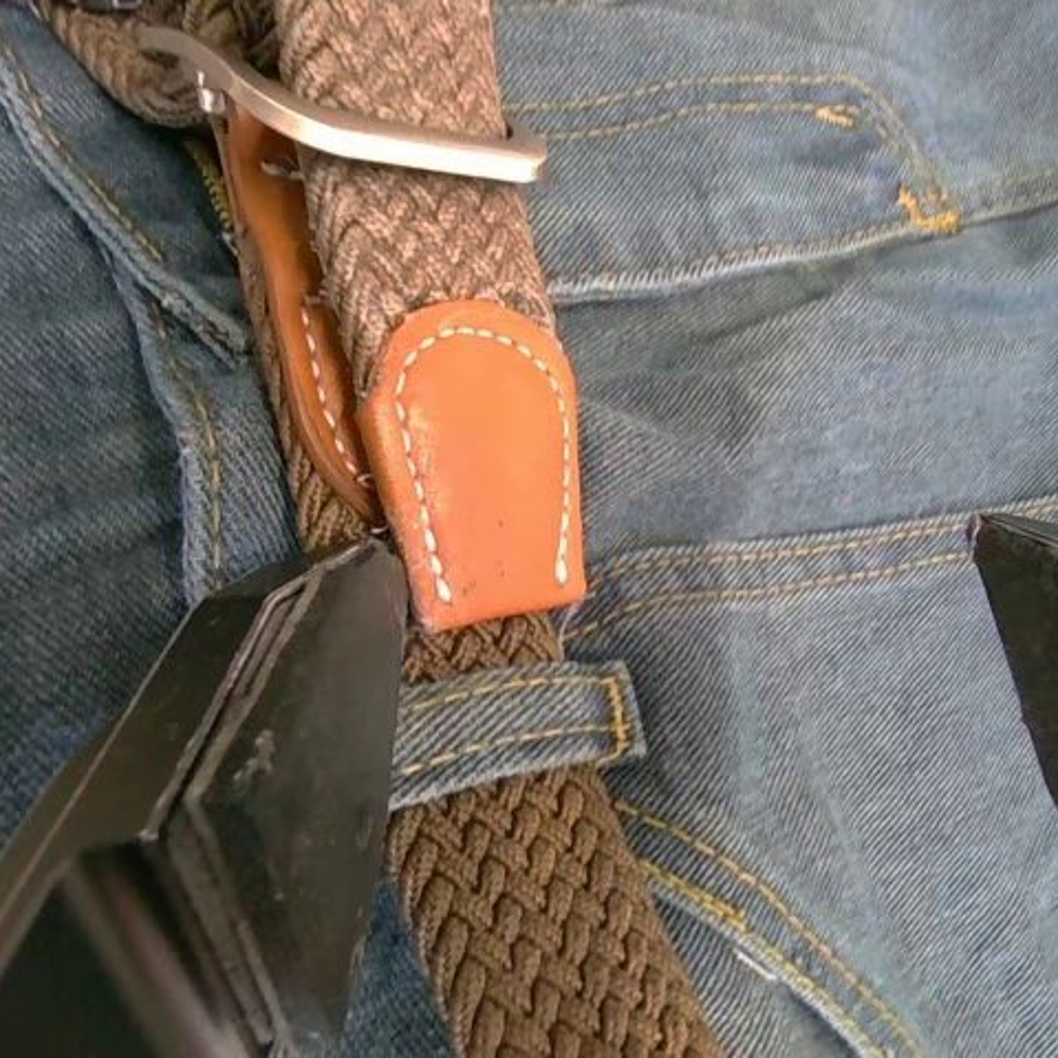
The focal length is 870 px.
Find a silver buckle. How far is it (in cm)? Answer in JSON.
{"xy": [344, 133], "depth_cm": 9.7}
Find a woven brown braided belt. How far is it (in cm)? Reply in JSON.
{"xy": [545, 953], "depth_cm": 9.2}
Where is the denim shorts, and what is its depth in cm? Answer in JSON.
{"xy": [909, 265], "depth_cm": 18.4}
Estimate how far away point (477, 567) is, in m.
0.103
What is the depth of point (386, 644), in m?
0.089
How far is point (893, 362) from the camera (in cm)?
17.1
